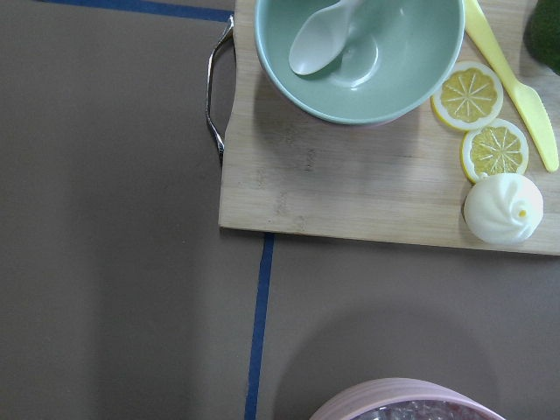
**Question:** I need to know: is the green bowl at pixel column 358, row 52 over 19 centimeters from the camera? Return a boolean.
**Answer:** true

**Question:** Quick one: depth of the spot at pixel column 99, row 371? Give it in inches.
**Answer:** Its depth is about 13.5 inches.

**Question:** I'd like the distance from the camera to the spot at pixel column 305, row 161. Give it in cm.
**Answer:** Its depth is about 33.6 centimeters.

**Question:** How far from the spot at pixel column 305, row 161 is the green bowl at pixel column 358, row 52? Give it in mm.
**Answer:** ~93 millimeters

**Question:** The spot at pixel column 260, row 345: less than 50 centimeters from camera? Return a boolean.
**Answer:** true

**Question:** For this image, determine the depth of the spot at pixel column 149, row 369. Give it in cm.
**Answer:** The camera is 34.5 centimeters from the spot at pixel column 149, row 369.

